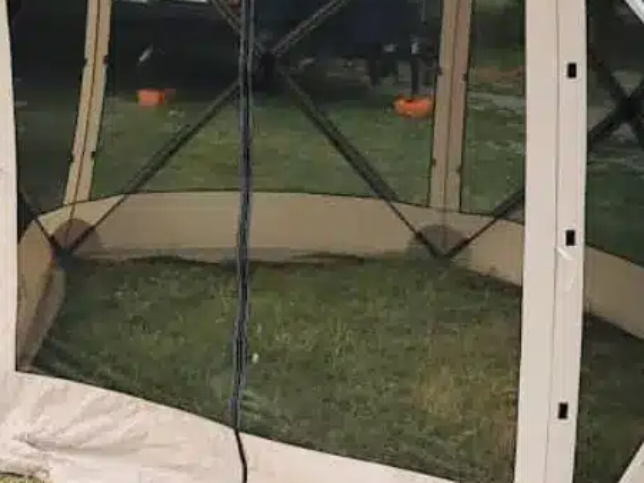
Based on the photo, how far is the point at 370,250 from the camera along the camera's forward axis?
177 inches

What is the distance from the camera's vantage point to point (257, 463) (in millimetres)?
3372

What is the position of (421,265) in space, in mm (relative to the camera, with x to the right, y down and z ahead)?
(354, 83, 4538)

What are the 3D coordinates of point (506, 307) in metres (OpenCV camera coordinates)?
(0.55, 0.20, 3.80)

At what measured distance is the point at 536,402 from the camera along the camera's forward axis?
2.90 meters

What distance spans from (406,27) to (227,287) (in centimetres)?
93

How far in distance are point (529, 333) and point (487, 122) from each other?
1.22 meters

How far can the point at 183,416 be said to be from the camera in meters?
3.50

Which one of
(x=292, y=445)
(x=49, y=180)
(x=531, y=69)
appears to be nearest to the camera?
(x=531, y=69)

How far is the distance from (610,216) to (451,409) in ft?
2.28

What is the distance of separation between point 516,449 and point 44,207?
173cm

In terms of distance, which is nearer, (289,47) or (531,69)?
(531,69)

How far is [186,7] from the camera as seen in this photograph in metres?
3.77

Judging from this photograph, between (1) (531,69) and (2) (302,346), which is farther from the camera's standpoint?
(2) (302,346)

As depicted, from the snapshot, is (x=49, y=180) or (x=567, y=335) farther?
(x=49, y=180)

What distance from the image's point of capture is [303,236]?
13.6 feet

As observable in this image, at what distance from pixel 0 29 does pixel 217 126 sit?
2.23 feet

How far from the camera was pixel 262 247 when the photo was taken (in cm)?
395

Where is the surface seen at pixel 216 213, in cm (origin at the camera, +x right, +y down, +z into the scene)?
(-35, -9, 430)

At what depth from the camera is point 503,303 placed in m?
3.90

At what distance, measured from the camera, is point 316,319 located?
3.80 m

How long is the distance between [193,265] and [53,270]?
47 centimetres

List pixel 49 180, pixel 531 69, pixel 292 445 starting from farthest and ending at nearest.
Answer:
1. pixel 49 180
2. pixel 292 445
3. pixel 531 69
